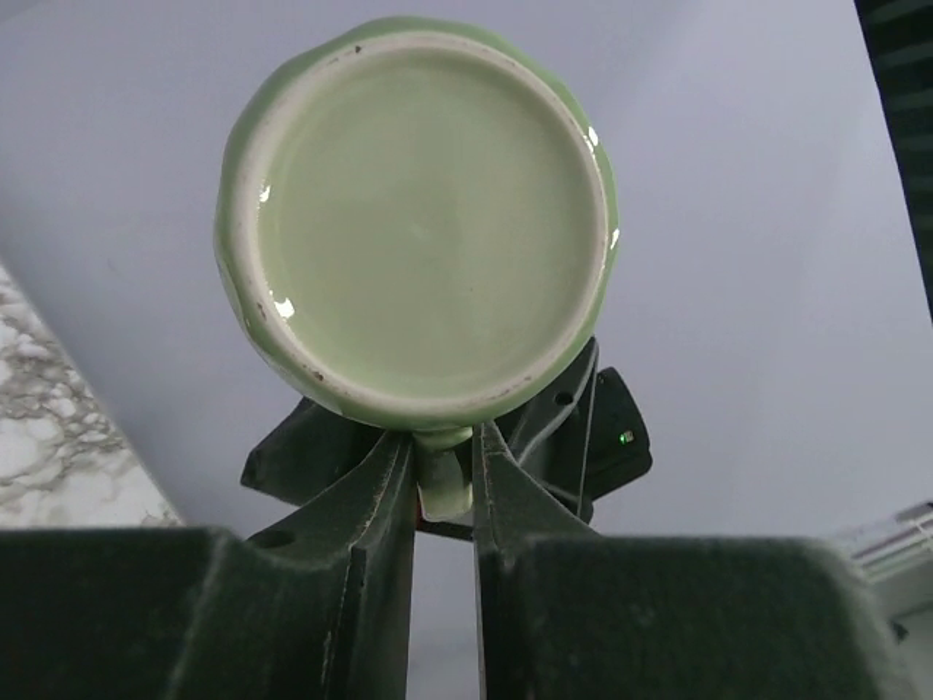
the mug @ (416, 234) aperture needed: 7.7 cm
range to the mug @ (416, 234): 10.7 cm
